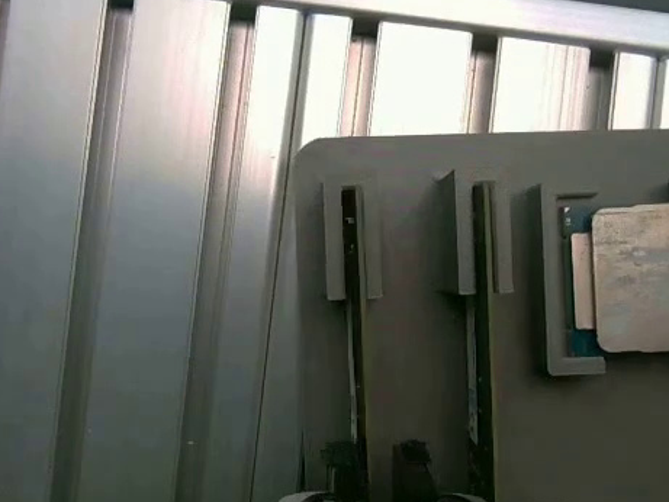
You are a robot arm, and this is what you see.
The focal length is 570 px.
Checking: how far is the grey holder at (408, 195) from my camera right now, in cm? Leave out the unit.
17.9
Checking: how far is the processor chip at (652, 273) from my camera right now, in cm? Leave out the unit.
16.5
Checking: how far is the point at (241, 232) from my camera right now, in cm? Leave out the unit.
18.7
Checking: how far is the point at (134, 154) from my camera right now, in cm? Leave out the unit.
18.8
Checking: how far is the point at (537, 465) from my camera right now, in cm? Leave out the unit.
17.5
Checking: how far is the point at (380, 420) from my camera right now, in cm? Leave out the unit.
17.5
